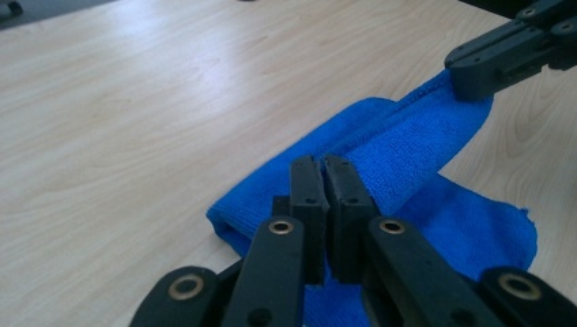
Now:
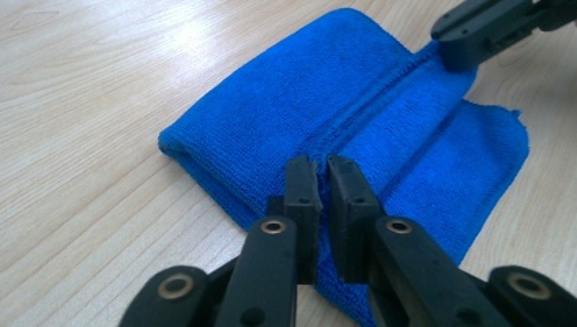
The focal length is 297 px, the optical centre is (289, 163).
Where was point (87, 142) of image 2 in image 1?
[155, 223]
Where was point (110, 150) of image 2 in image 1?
[174, 231]
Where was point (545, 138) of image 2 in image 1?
[553, 231]
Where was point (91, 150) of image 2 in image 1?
[158, 231]
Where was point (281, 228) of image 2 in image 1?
on the gripper
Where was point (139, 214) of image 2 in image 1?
hidden
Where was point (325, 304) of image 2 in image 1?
out of view
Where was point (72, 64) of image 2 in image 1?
[142, 149]
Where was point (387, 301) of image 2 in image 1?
on the gripper
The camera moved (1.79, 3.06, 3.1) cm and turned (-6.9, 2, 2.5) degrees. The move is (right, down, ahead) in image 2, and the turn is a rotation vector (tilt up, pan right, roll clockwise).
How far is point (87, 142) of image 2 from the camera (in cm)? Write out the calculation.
In image 1: (155, 223)
Lens distortion: small
Corrected for the turn = (155, 223) rotated by (6.9, -2, -2.5) degrees = (147, 193)
Disparity in x = 147 − 87 = 60 px
Pixels from centre = 147 − 289 = -142 px
Depth = (focal length × move right − pixels from centre × move ahead) / disparity = (297 × 1.79 − (-142) × 3.1) / 60 = (531.63 − (-440.2)) / 60 = 971.83 / 60 = 16.2 cm
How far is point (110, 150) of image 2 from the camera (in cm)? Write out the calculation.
In image 1: (174, 231)
Lens distortion: small
Corrected for the turn = (174, 231) rotated by (6.9, -2, -2.5) degrees = (167, 200)
Disparity in x = 167 − 110 = 57 px
Pixels from centre = 167 − 289 = -122 px
Depth = (focal length × move right − pixels from centre × move ahead) / disparity = (297 × 1.79 − (-122) × 3.1) / 57 = (531.63 − (-378.2)) / 57 = 909.83 / 57 = 16.0 cm
